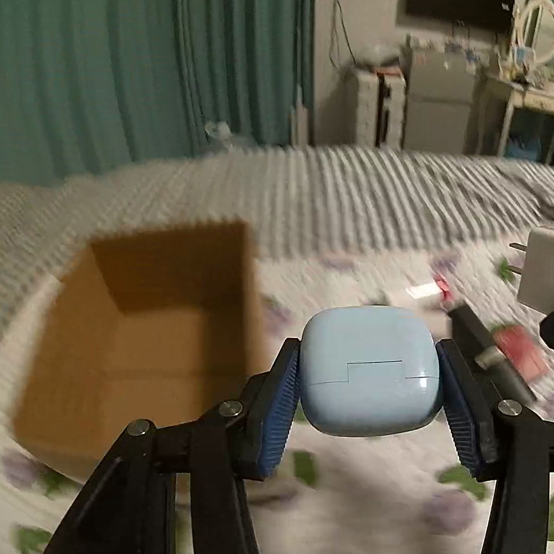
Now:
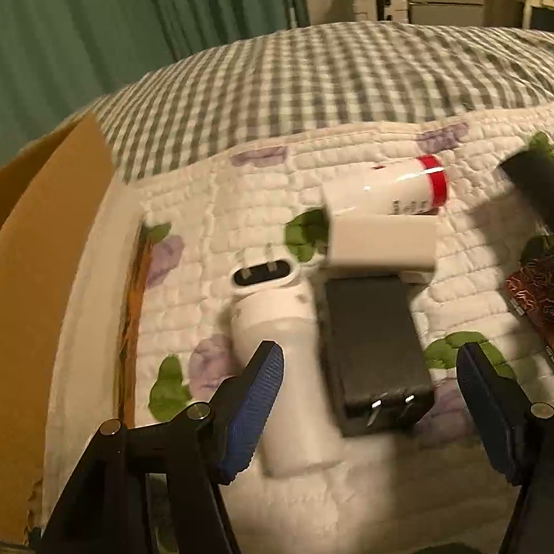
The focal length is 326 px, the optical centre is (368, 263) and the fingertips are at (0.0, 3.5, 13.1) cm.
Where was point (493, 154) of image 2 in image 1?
[475, 275]
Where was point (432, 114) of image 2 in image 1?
[440, 245]
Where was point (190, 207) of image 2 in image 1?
[292, 290]
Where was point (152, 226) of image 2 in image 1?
[265, 300]
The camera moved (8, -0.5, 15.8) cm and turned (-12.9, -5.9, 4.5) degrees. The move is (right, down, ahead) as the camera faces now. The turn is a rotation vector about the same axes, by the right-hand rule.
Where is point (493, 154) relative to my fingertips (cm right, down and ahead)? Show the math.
In image 1: (475, 275)
Lens distortion: too large to triangulate
Depth ~ 22.3 cm
Right of the camera ~ 9.5 cm
Down from the camera ~ -8.3 cm
From the fingertips = (right, down, depth) - fingertips = (9.5, -8.3, 22.3) - (0.0, 3.5, 13.1) = (9.5, -11.8, 9.2) cm
Would closing now pinch that exact spot? no
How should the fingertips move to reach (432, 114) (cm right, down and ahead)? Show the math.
In image 1: (440, 245)
Lens distortion: too large to triangulate
Depth ~ 24.7 cm
Right of the camera ~ 5.3 cm
Down from the camera ~ -12.4 cm
From the fingertips = (right, down, depth) - fingertips = (5.3, -12.4, 24.7) - (0.0, 3.5, 13.1) = (5.3, -15.9, 11.6) cm
Would closing now pinch that exact spot? no
